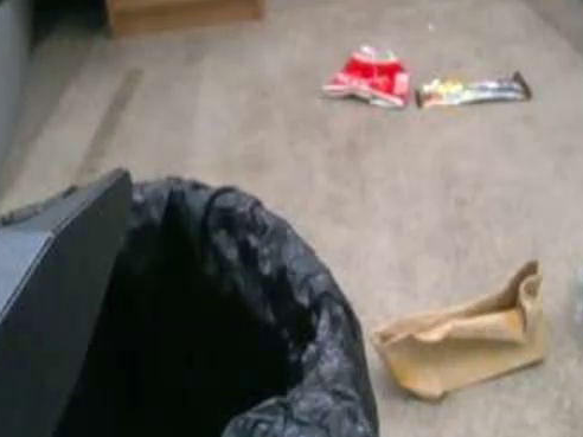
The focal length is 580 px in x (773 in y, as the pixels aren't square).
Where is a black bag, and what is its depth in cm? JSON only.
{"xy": [238, 373], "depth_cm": 36.5}
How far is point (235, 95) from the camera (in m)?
1.197
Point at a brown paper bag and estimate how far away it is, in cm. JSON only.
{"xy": [440, 352], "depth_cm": 58.2}
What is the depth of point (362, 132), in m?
1.027
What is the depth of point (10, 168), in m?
1.038
